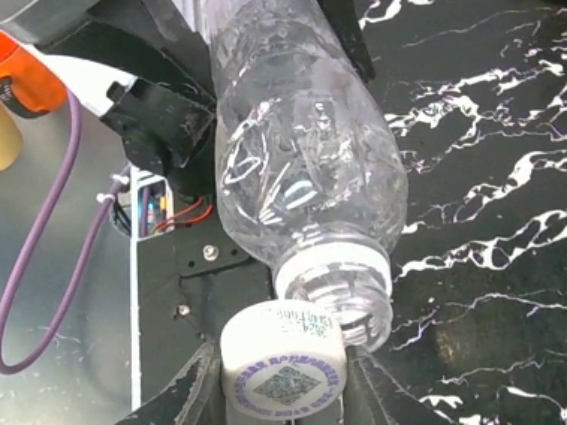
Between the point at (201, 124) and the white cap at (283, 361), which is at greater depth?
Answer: the point at (201, 124)
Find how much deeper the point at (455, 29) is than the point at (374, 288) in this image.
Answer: 40.7cm
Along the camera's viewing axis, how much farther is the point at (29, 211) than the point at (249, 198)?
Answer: 44.0cm
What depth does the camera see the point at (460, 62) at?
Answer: 53.8cm
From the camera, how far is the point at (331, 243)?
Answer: 15.4cm
